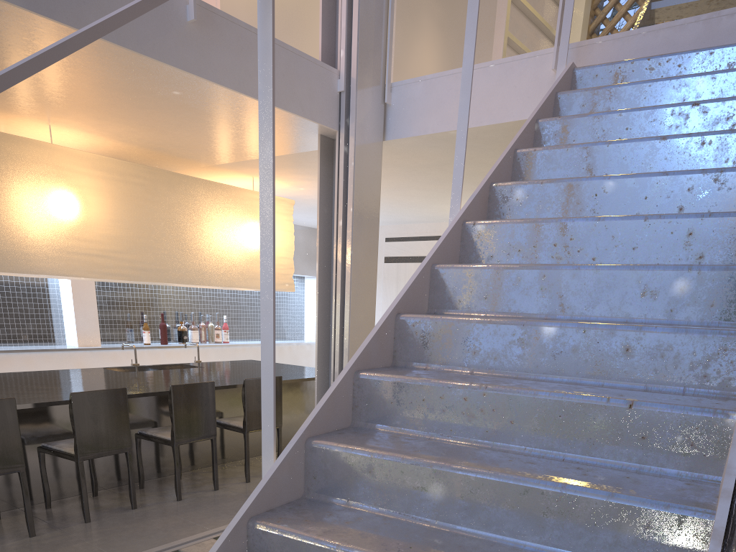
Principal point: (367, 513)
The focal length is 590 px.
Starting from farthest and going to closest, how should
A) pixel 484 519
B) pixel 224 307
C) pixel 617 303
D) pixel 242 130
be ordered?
pixel 224 307 > pixel 242 130 > pixel 617 303 > pixel 484 519

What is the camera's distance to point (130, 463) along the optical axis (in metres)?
1.98

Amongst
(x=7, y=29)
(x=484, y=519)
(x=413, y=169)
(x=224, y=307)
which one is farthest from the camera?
(x=224, y=307)

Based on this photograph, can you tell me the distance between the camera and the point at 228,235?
103 inches

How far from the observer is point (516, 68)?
1.71m

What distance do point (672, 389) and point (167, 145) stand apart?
217 cm

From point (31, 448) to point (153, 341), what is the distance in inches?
76.0

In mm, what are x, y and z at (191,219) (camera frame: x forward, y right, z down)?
(2457, -733, -1222)

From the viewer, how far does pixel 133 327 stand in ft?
11.7

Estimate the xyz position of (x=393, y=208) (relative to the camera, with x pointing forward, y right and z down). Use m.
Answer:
(3.35, 0.14, -1.73)

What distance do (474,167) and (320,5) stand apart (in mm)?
768

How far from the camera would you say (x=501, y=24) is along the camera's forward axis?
105 inches

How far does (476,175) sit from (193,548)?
1931 millimetres

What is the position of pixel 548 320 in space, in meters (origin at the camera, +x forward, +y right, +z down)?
(0.88, 0.27, -0.29)

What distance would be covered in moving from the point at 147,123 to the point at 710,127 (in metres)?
1.66

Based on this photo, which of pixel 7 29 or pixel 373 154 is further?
pixel 373 154

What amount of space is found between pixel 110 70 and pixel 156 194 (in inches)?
33.4

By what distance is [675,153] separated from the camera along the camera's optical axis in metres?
1.14

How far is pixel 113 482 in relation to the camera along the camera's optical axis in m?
2.25

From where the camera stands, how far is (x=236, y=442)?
2.68 meters

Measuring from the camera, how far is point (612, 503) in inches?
25.5

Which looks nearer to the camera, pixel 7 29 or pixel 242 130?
pixel 7 29

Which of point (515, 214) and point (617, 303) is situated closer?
point (617, 303)
